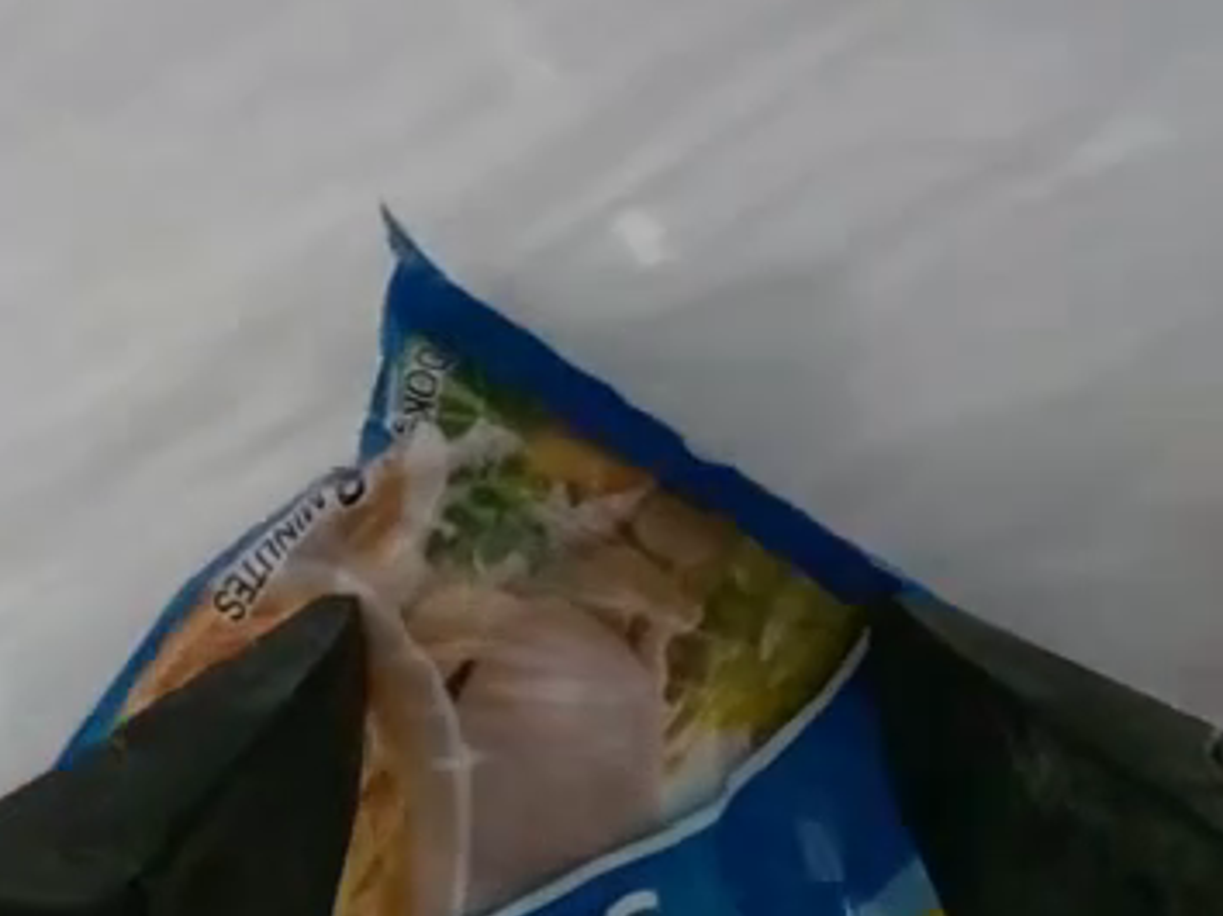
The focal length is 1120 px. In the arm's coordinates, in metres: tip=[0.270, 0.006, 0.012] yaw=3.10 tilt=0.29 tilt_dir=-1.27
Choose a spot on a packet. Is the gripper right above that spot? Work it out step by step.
Packet: at (640, 903)
Going straight down, the gripper lands at: (627, 657)
Offset right in the image ≈ 0.002 m
Offset up in the image ≈ -0.023 m
Image right, in the arm's axes = (cos(yaw), sin(yaw)) = (cos(3.10), sin(3.10)) = (-0.999, 0.042)
Image up, in the arm's axes = (-sin(yaw), cos(yaw)) = (-0.042, -0.999)
Move = offset right × image right + offset up × image up = 0.002 × (-0.999, 0.042) + (-0.023) × (-0.042, -0.999) = (-0.001, 0.023) m
New position = tip + move = (0.270, 0.006) + (-0.001, 0.023) = (0.269, 0.029) m
Length of the move = √((-0.001)² + 0.023²) = 0.023 m
Lined up (within 0.02 m)? 0.023 ≥ 0.02, so no
